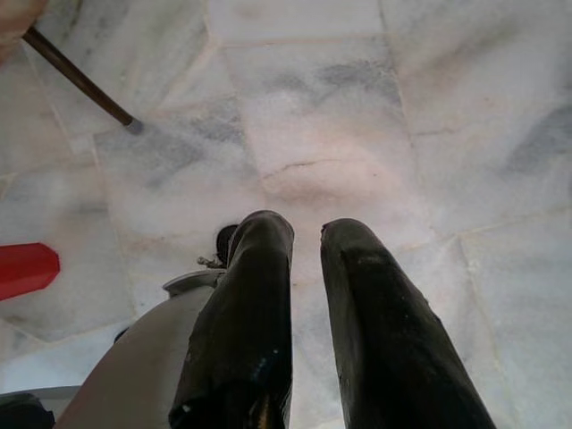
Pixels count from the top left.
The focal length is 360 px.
Depth to the spot at pixel (177, 113), please. Use a full sentence.
Looking through the camera, the spot at pixel (177, 113) is about 63.9cm away.
Compute the depth of the spot at pixel (345, 257) in camera coordinates. Use a full sentence.
From the viewpoint of this photo, the spot at pixel (345, 257) is 7.3cm away.
What is the distance between the camera and the spot at pixel (380, 173)? Use a full sentence.
The distance between the lens and the spot at pixel (380, 173) is 64.1cm.
What distance separates the spot at pixel (464, 40) from the camera? Use a full sentence.
The estimated depth of the spot at pixel (464, 40) from the camera is 63.5cm.
Estimate depth: the spot at pixel (317, 85). Use a full sentence.
Seen from the camera, the spot at pixel (317, 85) lies at a depth of 64.0cm.
